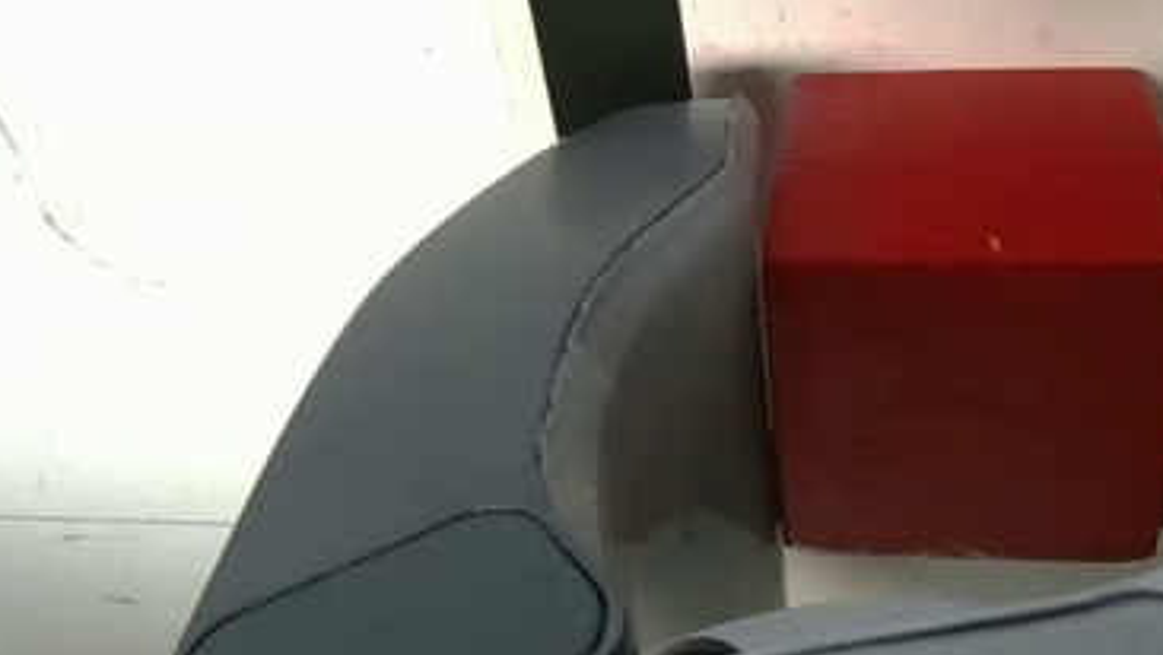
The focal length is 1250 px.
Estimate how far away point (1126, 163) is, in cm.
12.4
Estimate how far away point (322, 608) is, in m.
0.071
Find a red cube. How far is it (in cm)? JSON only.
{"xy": [980, 297], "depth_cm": 11.5}
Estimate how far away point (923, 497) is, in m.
0.127
